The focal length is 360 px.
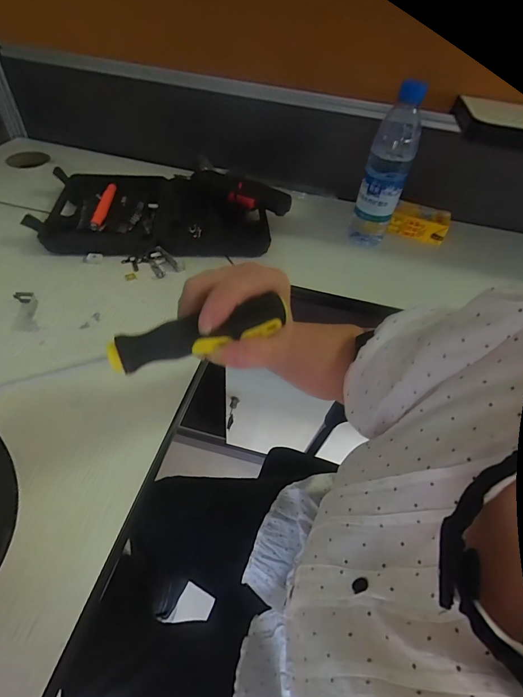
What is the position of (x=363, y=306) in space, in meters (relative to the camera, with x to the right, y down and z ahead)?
(0.149, -0.061, 0.517)

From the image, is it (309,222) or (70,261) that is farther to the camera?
(309,222)

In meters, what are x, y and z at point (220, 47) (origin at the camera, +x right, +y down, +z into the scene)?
(-0.061, -0.446, 0.524)

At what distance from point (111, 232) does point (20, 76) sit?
47.4cm

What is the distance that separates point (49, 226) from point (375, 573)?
586mm

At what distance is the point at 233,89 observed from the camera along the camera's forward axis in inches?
23.19

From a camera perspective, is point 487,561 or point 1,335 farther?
point 1,335

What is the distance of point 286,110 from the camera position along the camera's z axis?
0.587 m

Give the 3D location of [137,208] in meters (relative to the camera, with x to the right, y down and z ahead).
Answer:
(-0.208, -0.236, 0.596)

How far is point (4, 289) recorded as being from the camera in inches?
18.46

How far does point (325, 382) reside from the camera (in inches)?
15.57

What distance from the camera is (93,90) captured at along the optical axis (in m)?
0.674

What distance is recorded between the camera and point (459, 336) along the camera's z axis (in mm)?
250

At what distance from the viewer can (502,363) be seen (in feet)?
0.779

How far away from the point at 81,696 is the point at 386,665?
426mm

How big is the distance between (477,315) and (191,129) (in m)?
0.641

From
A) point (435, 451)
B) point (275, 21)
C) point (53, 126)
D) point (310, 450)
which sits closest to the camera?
point (435, 451)

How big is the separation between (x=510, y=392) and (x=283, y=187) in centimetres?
59.2

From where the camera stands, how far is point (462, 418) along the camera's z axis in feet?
0.793

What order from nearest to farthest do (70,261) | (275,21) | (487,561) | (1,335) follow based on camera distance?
(487,561)
(275,21)
(1,335)
(70,261)

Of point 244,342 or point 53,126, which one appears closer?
point 244,342

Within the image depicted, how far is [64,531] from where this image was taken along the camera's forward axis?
300 millimetres

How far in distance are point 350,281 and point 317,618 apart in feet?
1.708
